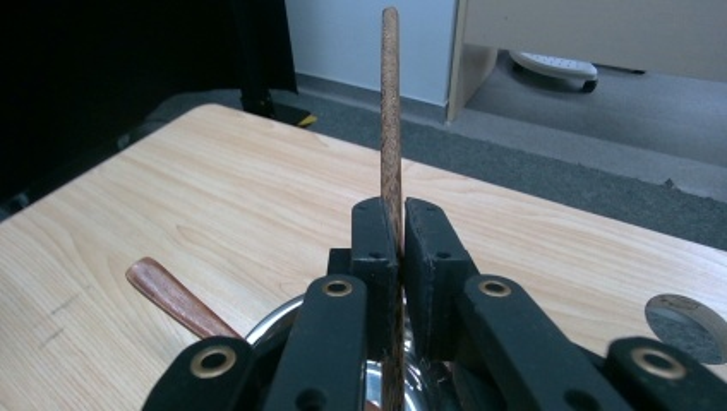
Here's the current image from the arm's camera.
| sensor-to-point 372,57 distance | 153 cm |
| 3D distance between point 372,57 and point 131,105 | 92 cm |
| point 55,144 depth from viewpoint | 114 cm |
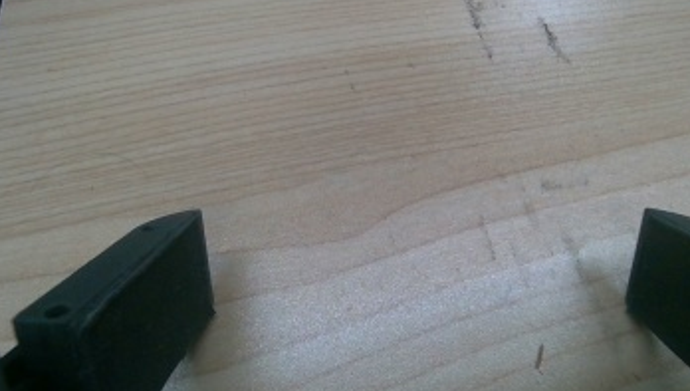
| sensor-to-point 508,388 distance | 9 cm |
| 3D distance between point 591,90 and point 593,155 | 2 cm |
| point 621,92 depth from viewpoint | 12 cm |
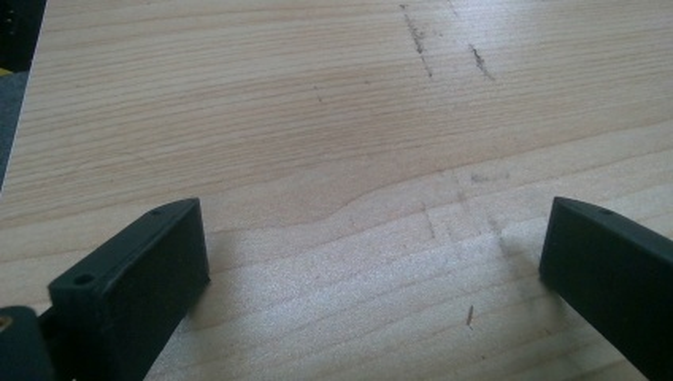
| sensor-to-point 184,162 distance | 11 cm |
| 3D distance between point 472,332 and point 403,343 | 2 cm |
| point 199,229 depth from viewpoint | 8 cm |
